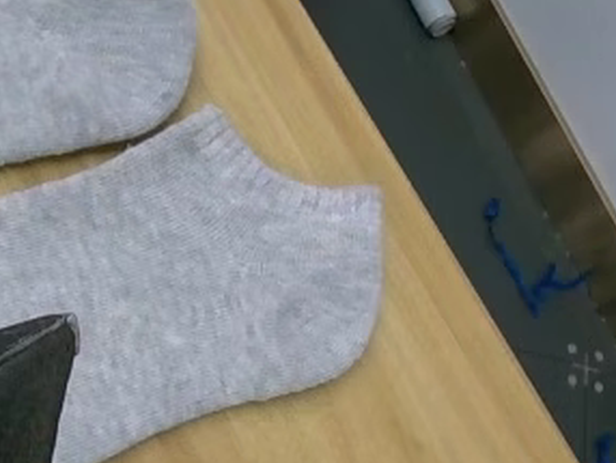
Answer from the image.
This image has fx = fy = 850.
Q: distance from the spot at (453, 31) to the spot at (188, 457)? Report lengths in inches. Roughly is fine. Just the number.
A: 44
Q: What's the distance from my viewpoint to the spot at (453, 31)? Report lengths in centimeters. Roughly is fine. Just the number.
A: 125
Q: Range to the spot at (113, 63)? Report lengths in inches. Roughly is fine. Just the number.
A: 10
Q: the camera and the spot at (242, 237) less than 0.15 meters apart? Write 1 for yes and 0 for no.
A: 0
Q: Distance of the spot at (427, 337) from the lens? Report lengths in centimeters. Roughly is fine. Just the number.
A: 26
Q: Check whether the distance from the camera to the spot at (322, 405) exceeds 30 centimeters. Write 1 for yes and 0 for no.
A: 0
